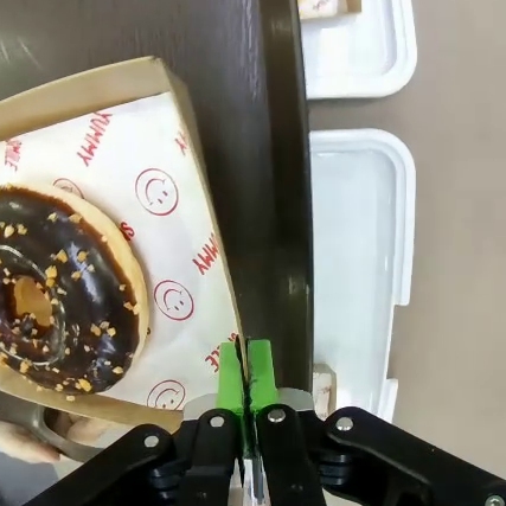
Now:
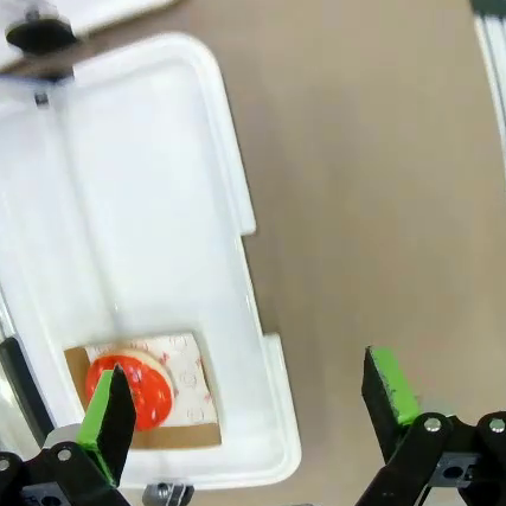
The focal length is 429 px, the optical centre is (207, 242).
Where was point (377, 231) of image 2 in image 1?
[486, 313]
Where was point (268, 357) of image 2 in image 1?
[385, 393]
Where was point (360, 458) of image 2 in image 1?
hidden
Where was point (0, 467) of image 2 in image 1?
on the gripper
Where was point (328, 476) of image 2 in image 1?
hidden
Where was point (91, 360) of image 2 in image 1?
hidden
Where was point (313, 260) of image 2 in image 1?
[437, 327]
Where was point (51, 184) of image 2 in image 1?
hidden
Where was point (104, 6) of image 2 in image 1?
[322, 82]
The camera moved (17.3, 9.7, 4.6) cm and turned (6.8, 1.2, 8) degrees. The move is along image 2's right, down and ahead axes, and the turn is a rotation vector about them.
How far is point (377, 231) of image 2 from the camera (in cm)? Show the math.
Match in image 1: (486, 313)
Lens distortion: too large to triangulate
Depth ≈ 37.2 cm
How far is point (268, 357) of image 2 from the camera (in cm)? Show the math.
Match in image 1: (385, 393)
Lens distortion: too large to triangulate
Depth ≈ 38.9 cm
